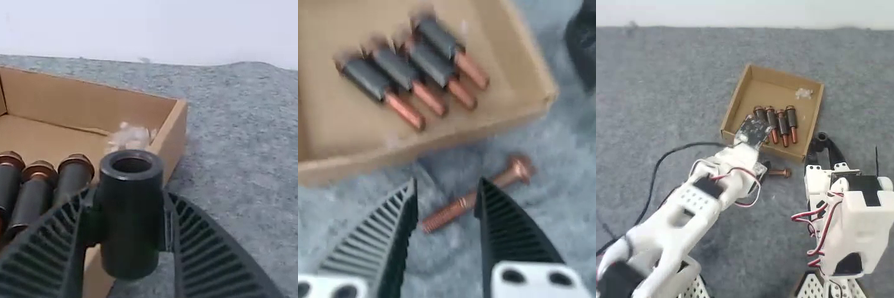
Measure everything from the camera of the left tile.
Whats the length of the upright black sleeve @ (130, 207)
Round it.
Answer:
4 cm
To pick up the upright black sleeve @ (130, 207), how wide is it across? Round it.
Answer:
2 cm
